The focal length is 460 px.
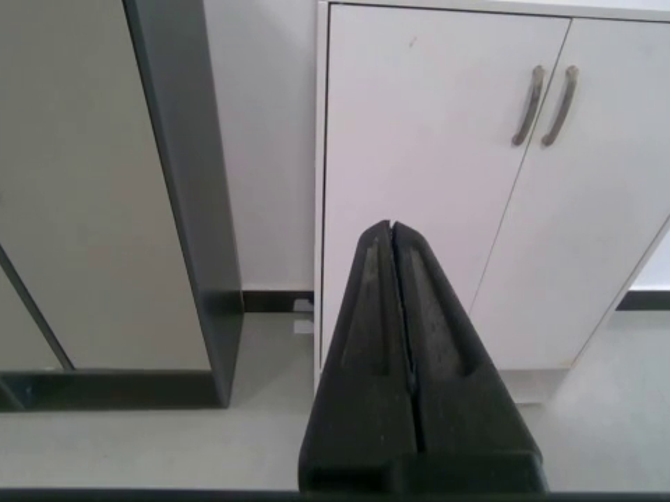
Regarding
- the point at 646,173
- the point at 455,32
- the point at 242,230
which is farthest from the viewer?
the point at 242,230

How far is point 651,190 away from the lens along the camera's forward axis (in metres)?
0.578

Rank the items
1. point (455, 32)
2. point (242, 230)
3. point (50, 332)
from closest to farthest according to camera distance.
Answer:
1. point (455, 32)
2. point (50, 332)
3. point (242, 230)

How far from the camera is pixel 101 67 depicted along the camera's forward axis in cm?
45.9

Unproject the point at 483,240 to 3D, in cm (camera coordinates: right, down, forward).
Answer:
(20.6, -1.5, 62.4)

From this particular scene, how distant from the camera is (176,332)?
28.25 inches

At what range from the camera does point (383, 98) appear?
489mm

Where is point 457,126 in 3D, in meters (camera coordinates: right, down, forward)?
(0.139, -0.142, 0.513)

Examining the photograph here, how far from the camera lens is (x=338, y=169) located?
21.32 inches

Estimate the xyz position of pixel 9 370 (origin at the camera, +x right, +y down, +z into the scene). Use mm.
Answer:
(-530, 195, 756)

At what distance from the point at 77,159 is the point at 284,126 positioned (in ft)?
1.121

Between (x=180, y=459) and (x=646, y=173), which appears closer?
(x=646, y=173)

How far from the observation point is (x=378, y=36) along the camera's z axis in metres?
0.448

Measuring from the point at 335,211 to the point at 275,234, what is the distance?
364 millimetres

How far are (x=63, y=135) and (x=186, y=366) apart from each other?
420 mm

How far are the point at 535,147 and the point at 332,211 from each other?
257 mm

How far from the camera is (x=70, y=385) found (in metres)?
0.822

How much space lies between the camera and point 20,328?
696mm

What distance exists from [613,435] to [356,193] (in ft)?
2.471

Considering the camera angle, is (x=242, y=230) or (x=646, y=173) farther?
(x=242, y=230)

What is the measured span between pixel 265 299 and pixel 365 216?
51.1 cm

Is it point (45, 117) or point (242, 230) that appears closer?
point (45, 117)

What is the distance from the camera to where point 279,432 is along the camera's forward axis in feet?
2.757
